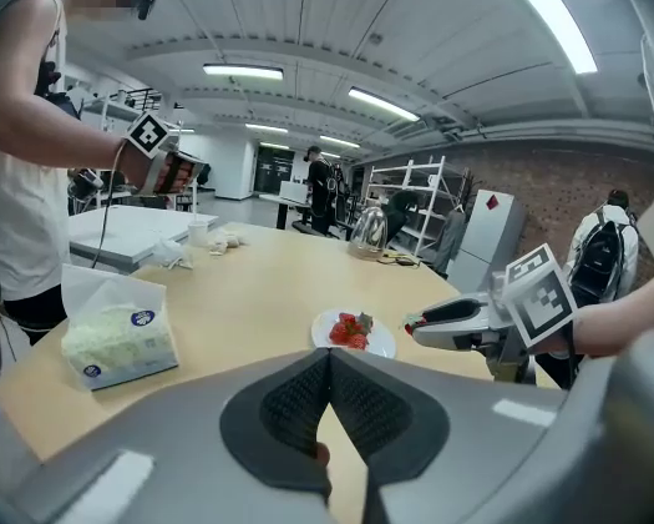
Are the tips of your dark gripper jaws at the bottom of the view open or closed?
Closed, tips touching
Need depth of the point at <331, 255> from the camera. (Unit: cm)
72
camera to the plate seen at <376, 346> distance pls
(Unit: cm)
31
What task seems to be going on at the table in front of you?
Handling red food on a plate
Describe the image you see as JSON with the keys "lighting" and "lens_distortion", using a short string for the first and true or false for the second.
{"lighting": "bright overhead strip lights", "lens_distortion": true}
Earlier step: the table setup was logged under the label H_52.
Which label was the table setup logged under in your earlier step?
H_52
